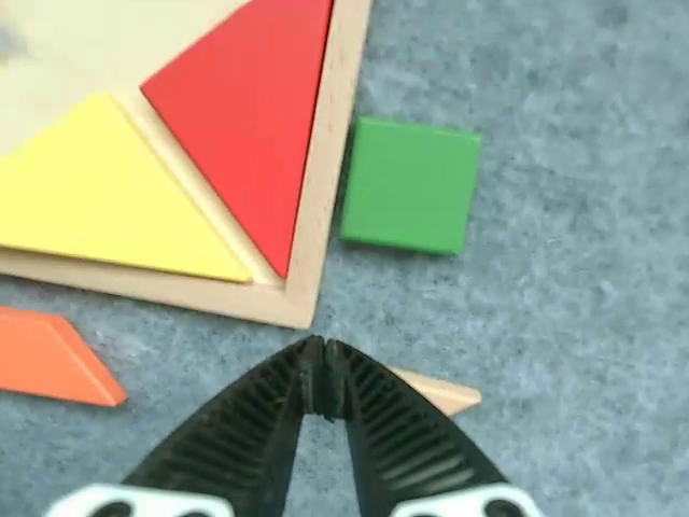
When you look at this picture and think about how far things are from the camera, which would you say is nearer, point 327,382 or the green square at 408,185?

point 327,382

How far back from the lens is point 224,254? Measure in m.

0.143 m

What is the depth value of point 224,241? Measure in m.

0.145 m

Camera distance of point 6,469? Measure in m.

0.169 m

